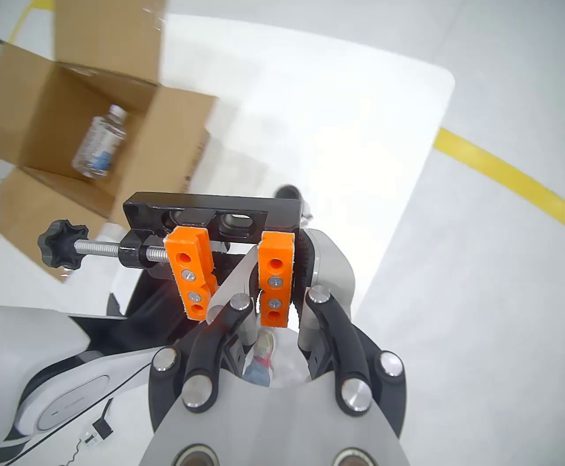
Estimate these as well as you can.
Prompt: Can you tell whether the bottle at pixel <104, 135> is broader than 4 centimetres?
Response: yes

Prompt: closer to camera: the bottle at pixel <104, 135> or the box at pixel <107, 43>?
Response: box

